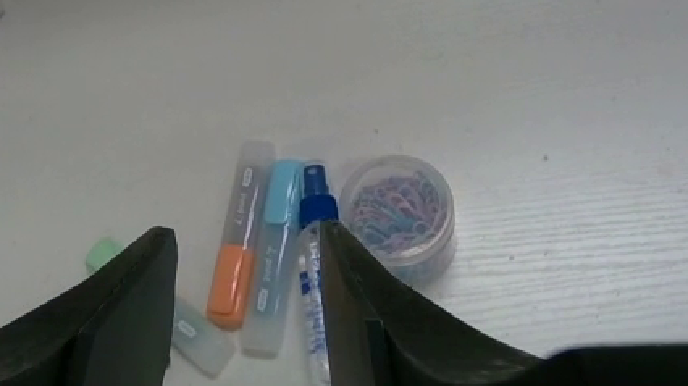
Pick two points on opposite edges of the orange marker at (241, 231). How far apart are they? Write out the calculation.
Actual span ≈ 12.1 cm
Opposite edges: (222, 326), (260, 141)
Apparent span = √((260 - 222)² + (326 - 141)²) = 189 px
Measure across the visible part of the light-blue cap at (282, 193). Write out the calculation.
Actual span ≈ 4.0 cm
Opposite edges: (279, 223), (287, 160)
Apparent span = √((287 - 279)² + (223 - 160)²) = 64 px
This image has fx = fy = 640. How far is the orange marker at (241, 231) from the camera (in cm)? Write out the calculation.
Depth = focal length × actual span / apparent span = 640 × 12.1 / 189 = 41.0 cm
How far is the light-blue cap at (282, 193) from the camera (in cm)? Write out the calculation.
Depth = focal length × actual span / apparent span = 640 × 4.0 / 64 = 40.0 cm
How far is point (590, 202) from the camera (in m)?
0.352
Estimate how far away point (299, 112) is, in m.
0.430
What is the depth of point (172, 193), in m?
0.430
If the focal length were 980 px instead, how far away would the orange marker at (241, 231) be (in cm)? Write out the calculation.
Depth = focal length × actual span / apparent span = 980 × 12.1 / 189 = 62.7 cm
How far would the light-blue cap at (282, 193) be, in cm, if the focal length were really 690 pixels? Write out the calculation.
Depth = focal length × actual span / apparent span = 690 × 4.0 / 64 = 43.1 cm
